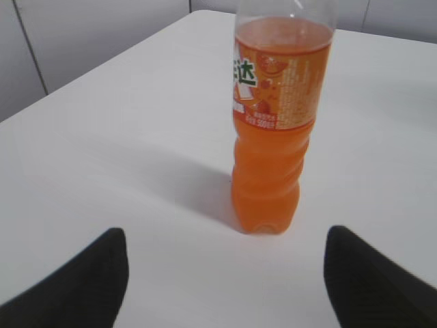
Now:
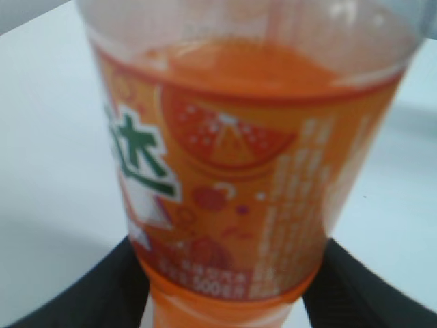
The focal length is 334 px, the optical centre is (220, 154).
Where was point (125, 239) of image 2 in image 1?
on the gripper
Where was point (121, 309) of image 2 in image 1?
on the gripper
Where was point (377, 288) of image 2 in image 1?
on the gripper
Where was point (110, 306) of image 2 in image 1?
on the gripper
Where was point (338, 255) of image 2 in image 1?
on the gripper
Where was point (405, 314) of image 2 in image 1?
on the gripper
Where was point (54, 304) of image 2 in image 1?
on the gripper
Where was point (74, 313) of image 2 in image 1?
on the gripper
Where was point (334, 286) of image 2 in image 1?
on the gripper
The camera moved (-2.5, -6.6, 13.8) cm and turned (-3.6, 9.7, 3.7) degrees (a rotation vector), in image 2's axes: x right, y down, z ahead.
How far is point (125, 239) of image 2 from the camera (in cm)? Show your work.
In image 1: it moves with the camera, so can't triangulate
Estimated depth ≈ 10.5 cm
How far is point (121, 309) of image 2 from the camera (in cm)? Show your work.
In image 1: it moves with the camera, so can't triangulate
Estimated depth ≈ 8.8 cm
